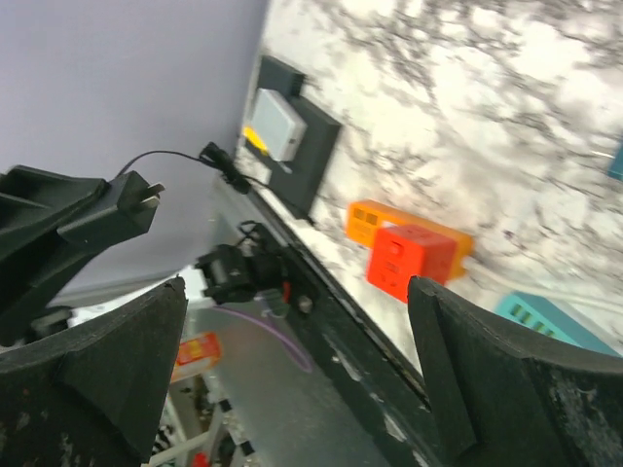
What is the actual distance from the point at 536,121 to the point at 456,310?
0.31m

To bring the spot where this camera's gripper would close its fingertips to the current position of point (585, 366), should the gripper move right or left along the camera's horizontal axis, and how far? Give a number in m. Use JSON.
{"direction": "right", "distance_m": 0.049}

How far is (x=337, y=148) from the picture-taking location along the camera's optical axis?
0.54m

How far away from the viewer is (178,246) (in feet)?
2.97

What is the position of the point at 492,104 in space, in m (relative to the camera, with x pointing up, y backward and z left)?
(0.127, -0.365, -0.171)

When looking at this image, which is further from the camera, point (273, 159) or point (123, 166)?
point (123, 166)

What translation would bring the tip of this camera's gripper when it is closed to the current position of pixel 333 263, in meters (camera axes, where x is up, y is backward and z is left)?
(-0.021, -0.428, -0.034)

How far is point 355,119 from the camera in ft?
1.66

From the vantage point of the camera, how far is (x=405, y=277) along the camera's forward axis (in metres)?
0.36

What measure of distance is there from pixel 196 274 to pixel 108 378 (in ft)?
1.64

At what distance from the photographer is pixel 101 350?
89mm

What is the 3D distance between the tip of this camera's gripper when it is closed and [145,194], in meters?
0.14

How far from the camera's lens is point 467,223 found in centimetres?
40.0

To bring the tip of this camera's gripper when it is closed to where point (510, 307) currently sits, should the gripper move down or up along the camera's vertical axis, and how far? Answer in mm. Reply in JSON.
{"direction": "down", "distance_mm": 46}

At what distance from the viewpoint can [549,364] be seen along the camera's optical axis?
0.205 ft

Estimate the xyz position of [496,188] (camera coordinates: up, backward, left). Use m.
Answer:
(0.047, -0.372, -0.179)

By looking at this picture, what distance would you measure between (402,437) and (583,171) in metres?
0.39

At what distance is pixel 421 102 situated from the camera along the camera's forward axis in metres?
0.42

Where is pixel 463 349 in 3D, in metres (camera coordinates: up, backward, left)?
(-0.028, -0.095, -0.037)

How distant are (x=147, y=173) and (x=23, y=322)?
0.54 meters

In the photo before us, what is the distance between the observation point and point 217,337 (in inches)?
37.11

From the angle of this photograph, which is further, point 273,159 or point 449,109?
point 273,159

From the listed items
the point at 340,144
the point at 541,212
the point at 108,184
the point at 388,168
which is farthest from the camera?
the point at 340,144

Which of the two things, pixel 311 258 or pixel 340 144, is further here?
pixel 311 258

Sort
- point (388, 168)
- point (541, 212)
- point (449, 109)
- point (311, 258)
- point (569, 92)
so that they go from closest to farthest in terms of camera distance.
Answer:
1. point (569, 92)
2. point (541, 212)
3. point (449, 109)
4. point (388, 168)
5. point (311, 258)

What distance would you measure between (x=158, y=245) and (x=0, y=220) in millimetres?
645

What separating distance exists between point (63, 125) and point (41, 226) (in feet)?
1.59
